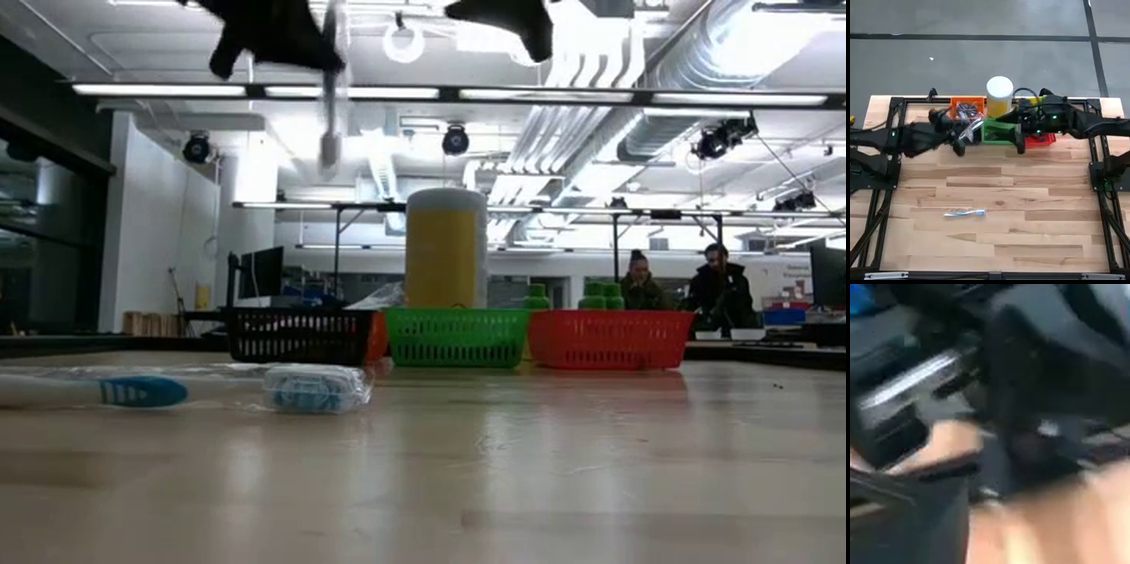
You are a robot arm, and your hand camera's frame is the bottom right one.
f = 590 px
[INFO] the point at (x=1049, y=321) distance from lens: 0.216 m.
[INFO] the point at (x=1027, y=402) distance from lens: 0.239 m.
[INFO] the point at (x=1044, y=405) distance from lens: 0.236 m.
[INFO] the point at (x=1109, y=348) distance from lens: 0.212 m.
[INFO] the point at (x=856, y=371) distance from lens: 0.201 m.
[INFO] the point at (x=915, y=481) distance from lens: 0.690 m.
